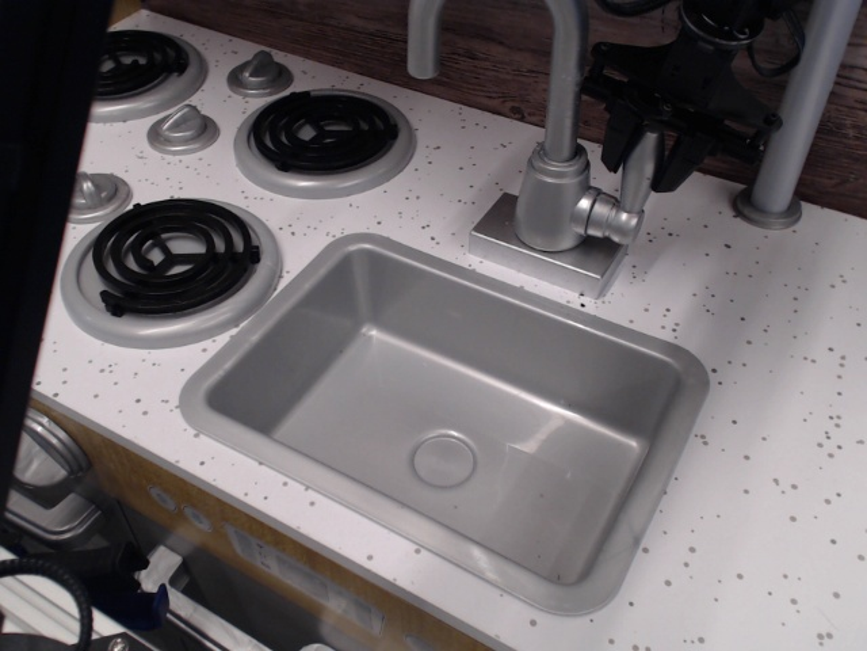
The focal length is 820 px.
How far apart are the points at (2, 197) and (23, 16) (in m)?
0.029
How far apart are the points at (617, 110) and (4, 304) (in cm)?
35.5
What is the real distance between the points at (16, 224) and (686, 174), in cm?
38.1
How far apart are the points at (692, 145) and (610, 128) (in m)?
0.045
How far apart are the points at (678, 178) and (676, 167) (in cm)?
0.8
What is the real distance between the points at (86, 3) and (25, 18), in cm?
1.0
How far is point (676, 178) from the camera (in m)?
0.457
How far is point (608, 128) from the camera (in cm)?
44.9
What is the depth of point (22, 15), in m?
0.122
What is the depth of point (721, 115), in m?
0.417
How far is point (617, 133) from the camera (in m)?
0.448
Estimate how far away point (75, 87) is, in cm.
13.4
